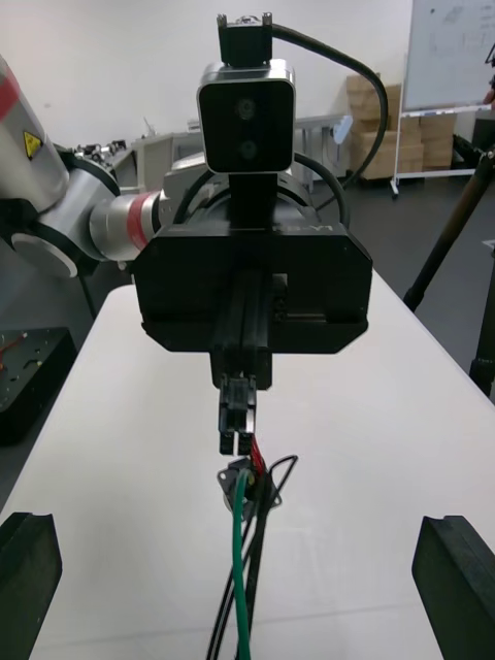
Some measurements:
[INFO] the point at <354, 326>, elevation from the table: 33.8 cm
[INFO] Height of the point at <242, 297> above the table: 36.5 cm
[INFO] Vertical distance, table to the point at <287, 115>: 43.5 cm
